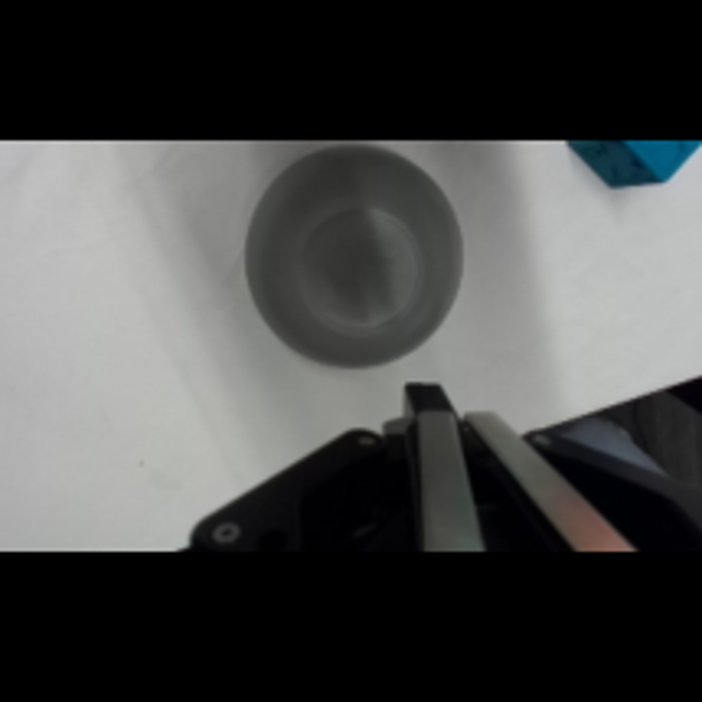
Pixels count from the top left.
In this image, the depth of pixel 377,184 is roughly 291 mm.
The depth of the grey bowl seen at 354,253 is 297 mm.
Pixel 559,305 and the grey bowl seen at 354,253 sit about 193 mm from each other.
